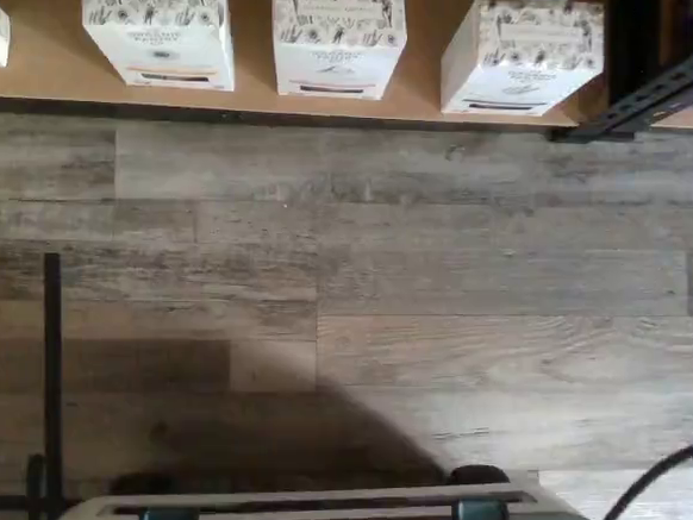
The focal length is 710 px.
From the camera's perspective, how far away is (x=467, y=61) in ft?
2.33

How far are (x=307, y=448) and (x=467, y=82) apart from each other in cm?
47.1

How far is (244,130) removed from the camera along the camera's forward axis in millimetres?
905

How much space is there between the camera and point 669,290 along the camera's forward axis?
3.071ft

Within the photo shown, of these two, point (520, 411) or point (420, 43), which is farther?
point (520, 411)

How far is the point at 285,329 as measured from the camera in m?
0.89

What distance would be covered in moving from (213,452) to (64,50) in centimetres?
49.6

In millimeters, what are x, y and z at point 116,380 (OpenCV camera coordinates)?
(-278, 145, 873)

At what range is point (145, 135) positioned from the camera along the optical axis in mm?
895

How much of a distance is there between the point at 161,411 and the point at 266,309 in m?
0.17

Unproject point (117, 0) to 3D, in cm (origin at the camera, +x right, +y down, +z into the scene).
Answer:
(-20.3, -22.9, 65.0)

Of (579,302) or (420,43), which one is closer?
(420,43)

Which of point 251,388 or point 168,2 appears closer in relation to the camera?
point 168,2

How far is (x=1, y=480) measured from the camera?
0.86m

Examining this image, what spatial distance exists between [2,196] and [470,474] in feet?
2.11

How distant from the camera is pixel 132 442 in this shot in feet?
2.85

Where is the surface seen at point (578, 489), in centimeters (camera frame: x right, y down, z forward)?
(29.6, 29.3, 91.0)

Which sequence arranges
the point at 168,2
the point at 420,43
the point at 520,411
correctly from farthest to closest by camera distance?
the point at 520,411 → the point at 420,43 → the point at 168,2

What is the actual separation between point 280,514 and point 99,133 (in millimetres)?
538

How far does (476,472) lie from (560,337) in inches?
8.48

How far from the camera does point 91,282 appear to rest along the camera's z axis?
879 millimetres

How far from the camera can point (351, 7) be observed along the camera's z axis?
662mm

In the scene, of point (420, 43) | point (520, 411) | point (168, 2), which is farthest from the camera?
point (520, 411)
